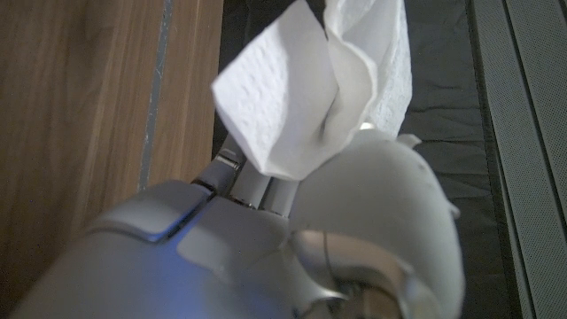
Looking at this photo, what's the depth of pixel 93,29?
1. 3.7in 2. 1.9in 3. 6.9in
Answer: 3. 6.9in
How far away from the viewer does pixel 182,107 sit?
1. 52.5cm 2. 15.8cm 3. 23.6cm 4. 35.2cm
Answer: 4. 35.2cm
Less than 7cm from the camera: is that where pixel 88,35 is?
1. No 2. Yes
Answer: 1. No
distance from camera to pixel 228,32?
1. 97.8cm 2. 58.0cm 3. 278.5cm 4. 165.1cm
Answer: 2. 58.0cm
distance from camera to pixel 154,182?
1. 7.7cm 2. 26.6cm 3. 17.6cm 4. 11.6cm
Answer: 2. 26.6cm
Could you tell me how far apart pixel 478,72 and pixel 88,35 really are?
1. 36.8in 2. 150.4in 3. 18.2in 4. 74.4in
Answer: 1. 36.8in
